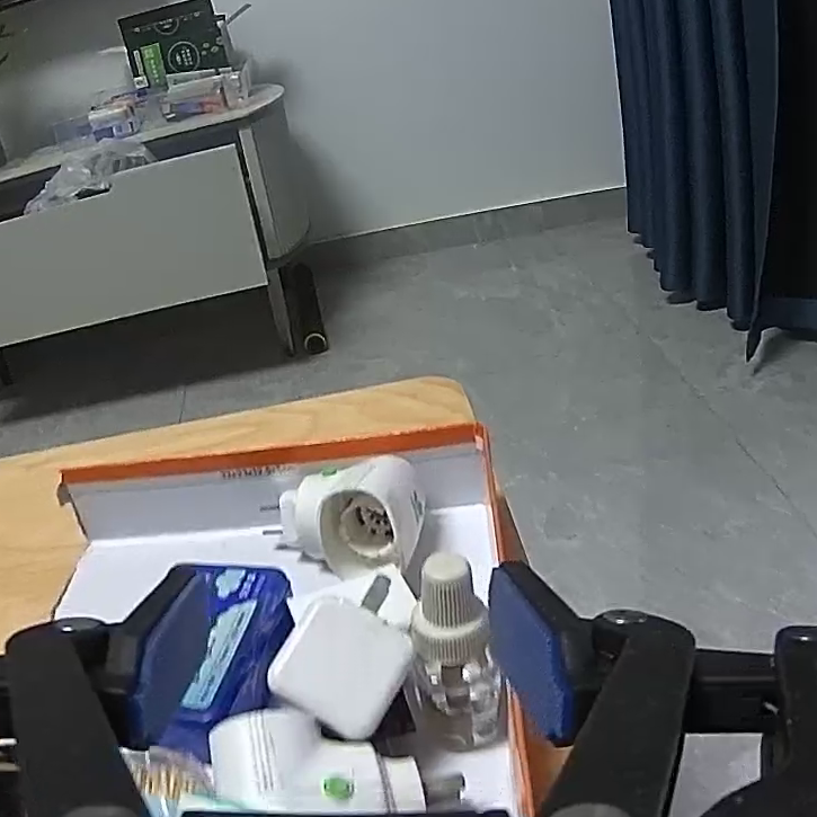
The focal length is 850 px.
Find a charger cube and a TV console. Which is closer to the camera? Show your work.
Charger cube: at (339, 662), depth ≈ 28.5 cm
TV console: at (70, 258), depth ≈ 128.8 cm
Depths: 28.5 < 128.8
Closer: charger cube
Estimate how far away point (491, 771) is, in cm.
28.4
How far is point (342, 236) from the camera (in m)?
1.814
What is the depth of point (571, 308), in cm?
149.6
